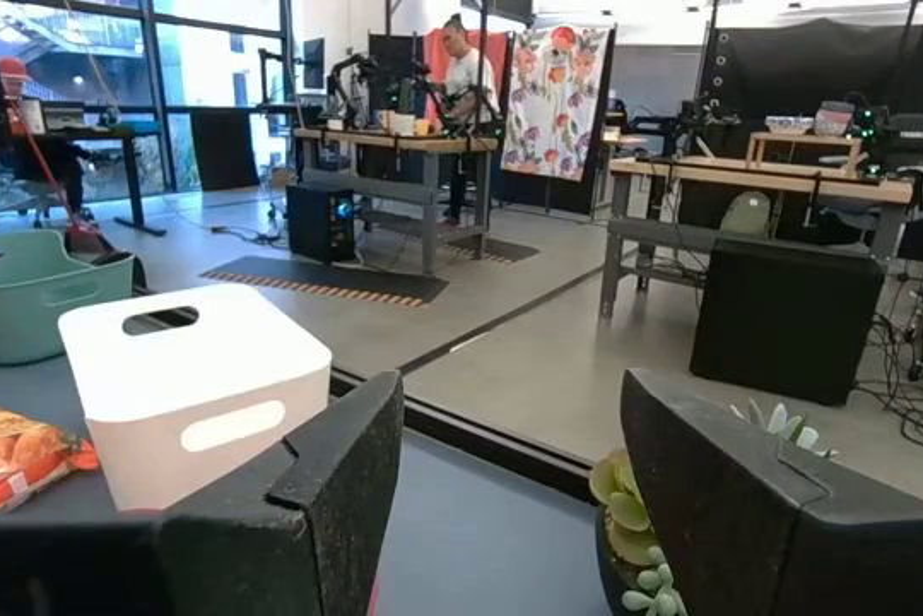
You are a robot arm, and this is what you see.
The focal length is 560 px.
Relative to where the gripper currently aims, the red-trimmed packet at (0, 454) lies 12.0 in left and 6.0 in down.
The axial distance from the jaws to the red-trimmed packet at (0, 454) is 7.5 in.
